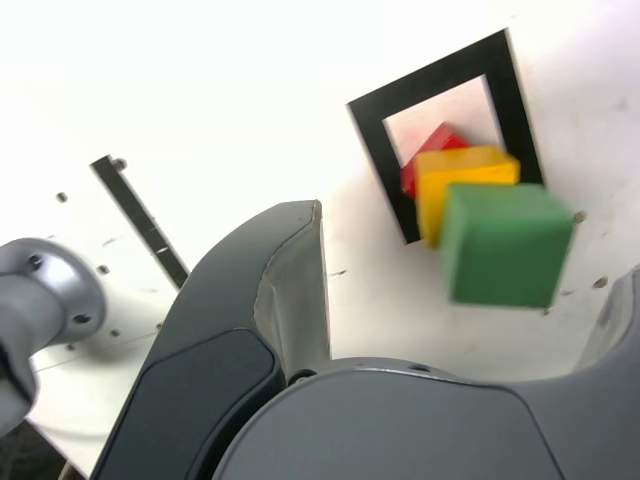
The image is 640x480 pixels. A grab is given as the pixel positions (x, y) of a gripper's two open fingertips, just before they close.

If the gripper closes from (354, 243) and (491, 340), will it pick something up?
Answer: No

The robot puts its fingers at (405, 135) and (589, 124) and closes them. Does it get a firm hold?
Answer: No

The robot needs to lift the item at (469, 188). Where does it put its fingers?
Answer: [[487, 141], [487, 309]]

